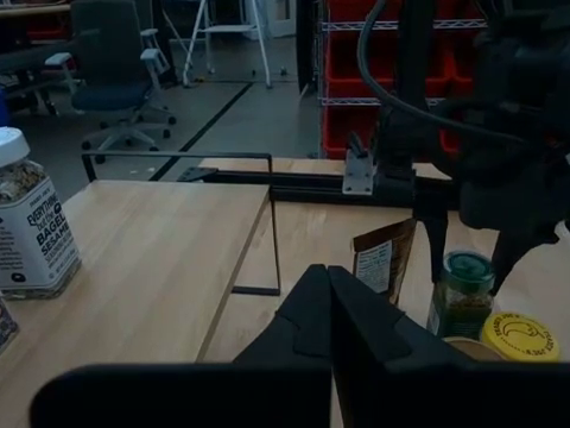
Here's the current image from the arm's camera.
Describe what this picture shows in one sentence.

A black gripper points over a wooden tabletop holding seasoning jars, a small packet and a thin black metal frame, with robot equipment, an office chair and red bins on shelves behind.

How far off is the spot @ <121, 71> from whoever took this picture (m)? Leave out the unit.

2.92

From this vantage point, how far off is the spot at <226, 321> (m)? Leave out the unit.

0.43

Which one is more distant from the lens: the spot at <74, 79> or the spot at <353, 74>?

spot at <74, 79>

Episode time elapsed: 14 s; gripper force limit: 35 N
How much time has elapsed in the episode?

The elapsed episode time is 14 s.

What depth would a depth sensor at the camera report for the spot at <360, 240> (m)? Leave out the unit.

0.35

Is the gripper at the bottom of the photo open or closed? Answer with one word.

Closed

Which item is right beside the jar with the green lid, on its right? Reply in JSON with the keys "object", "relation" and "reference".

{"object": "container with a yellow lid", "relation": "next to", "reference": "jar with the green lid"}

